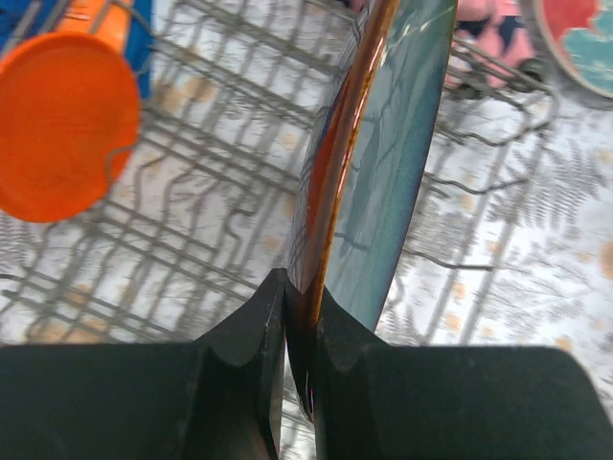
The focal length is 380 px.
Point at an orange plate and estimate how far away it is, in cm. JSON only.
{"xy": [69, 90], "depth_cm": 27.9}
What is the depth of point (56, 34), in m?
0.24
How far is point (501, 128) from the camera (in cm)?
42.0
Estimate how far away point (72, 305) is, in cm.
34.6
